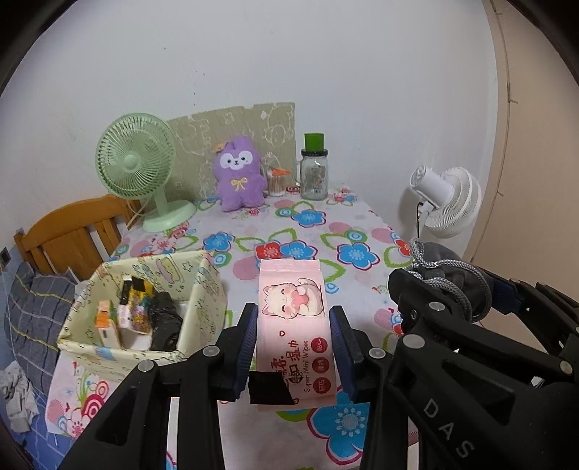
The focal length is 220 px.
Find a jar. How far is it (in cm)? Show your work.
Location: (314, 174)
Edges: (300, 166), (328, 166)
Size in the image = 328 - 300 = 28 px
Real size ≈ 7.5 cm
Distance from the camera = focal length × real size / size in the image = 220 × 7.5 / 28 = 58.9 cm
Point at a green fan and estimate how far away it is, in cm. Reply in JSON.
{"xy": [138, 163], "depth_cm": 37.6}
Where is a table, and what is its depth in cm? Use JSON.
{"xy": [290, 231], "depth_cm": 48.0}
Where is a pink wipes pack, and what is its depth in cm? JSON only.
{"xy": [293, 318], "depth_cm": 11.7}
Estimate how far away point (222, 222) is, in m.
0.538
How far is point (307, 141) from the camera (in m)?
0.530
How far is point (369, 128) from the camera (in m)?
0.648
